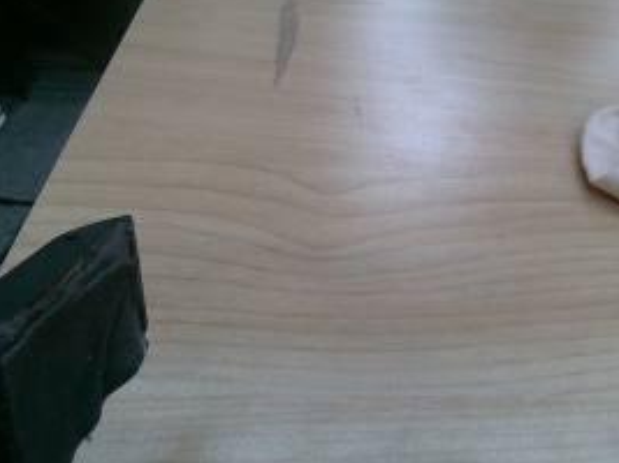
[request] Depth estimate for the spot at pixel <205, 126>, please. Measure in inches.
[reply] 7.6 in
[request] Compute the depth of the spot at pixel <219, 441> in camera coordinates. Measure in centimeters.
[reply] 11.6 cm
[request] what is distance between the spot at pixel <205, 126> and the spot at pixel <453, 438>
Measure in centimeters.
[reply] 13.8 cm
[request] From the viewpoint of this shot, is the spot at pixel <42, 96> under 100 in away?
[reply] yes
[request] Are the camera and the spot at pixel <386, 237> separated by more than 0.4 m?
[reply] no
